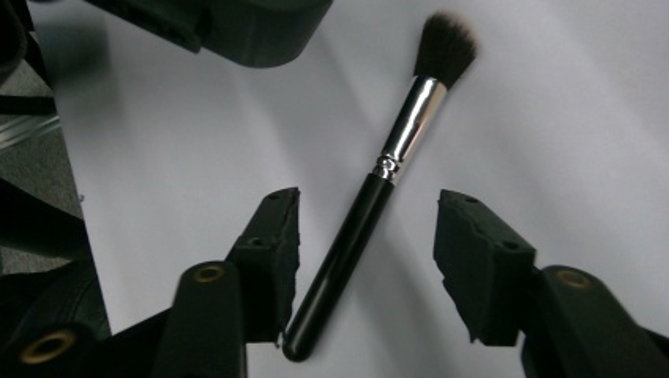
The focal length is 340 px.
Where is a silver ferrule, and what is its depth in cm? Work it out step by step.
Position in the image: (426, 96)
Opposite edges: (395, 122), (422, 135)
Size in the image = √((422 − 395)² + (135 − 122)²) = 30 px
Physical size ≈ 1.3 cm
Distance = focal length × physical size ÷ size in the image = 340 × 1.3 ÷ 30 = 14.7 cm
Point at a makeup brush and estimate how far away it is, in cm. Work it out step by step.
Position in the image: (447, 51)
Opposite edges: (308, 355), (458, 22)
Size in the image = √((458 − 308)² + (355 − 22)²) = 365 px
Physical size ≈ 15.7 cm
Distance = focal length × physical size ÷ size in the image = 340 × 15.7 ÷ 365 = 14.6 cm
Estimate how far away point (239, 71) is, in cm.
16.9
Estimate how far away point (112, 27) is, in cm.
19.0
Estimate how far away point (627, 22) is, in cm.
14.5
